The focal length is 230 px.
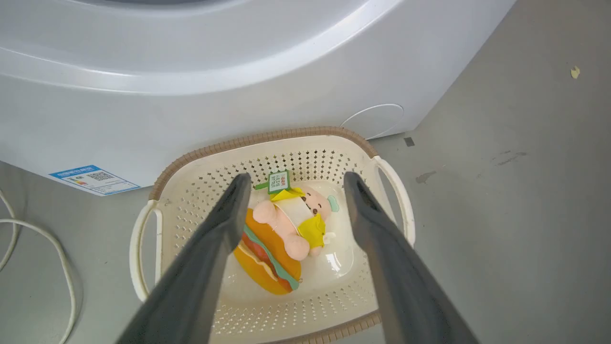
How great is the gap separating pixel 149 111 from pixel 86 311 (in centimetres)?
39.1

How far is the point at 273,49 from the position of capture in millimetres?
238

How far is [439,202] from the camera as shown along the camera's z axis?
16.95 inches

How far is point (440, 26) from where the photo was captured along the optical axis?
23.2 cm

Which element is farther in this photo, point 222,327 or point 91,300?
point 91,300

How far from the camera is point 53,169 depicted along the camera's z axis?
0.311 meters

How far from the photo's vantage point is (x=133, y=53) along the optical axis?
0.212 m

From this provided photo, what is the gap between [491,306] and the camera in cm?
35.8

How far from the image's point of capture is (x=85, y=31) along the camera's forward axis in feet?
0.605

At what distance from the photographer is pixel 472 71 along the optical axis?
0.550 metres

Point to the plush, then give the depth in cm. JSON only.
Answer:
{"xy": [282, 234], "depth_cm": 33.5}

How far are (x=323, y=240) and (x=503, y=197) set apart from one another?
1.166ft

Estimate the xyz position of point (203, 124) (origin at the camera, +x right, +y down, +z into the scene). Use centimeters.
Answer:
(-12.7, -5.3, 29.6)

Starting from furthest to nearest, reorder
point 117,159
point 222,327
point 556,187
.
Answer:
1. point 556,187
2. point 117,159
3. point 222,327

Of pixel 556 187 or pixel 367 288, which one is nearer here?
pixel 367 288

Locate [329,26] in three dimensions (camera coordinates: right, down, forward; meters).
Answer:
(0.027, -0.137, 0.225)

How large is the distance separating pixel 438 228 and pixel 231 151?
1.244ft

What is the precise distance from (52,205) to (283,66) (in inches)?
21.99
